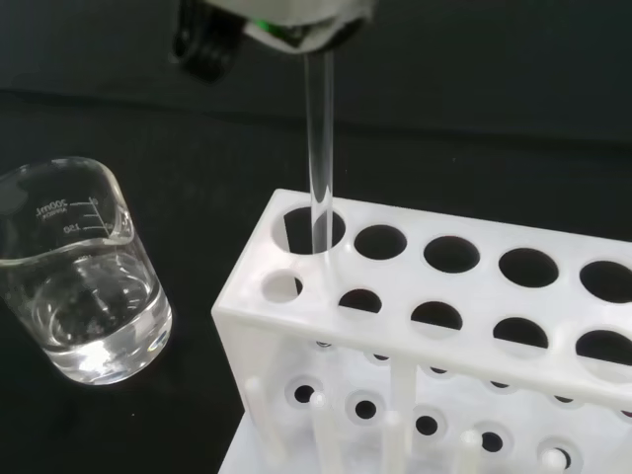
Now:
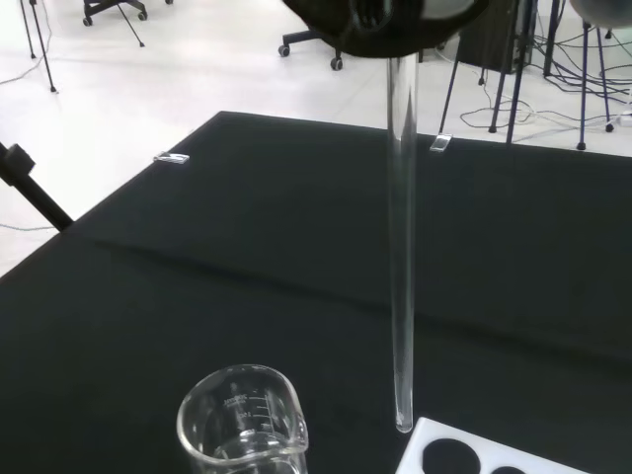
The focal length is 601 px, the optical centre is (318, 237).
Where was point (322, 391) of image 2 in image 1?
[186, 209]
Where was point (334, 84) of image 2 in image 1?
out of view
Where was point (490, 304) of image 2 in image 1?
[376, 100]
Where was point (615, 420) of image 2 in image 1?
[511, 195]
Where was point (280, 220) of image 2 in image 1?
[134, 40]
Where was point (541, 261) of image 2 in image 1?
[432, 51]
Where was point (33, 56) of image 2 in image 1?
out of view
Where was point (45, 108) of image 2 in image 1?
out of view
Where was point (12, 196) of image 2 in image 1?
out of view
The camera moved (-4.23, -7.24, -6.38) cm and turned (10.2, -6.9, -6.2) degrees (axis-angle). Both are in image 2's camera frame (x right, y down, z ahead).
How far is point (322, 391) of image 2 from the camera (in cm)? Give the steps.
Match in image 1: (186, 209)
Lens distortion: small
Without the rotation = (186, 209) rotated by (-10.2, 6.9, 6.2) degrees = (258, 306)
Disparity in y = 306 - 391 = -85 px
Pixels from centre = 306 - 237 = 69 px
Depth = (focal length * move down - pixels from centre * move ahead) / disparity = (601 * (-7.24) - 69 * (-6.38)) / (-85) = (-4351.24 - (-440.22)) / (-85) = -3911.02 / (-85) = 46.0 cm
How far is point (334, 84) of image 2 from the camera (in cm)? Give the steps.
Match in image 1: out of view, so can't triangulate
Depth by eye ~ 287.6 cm
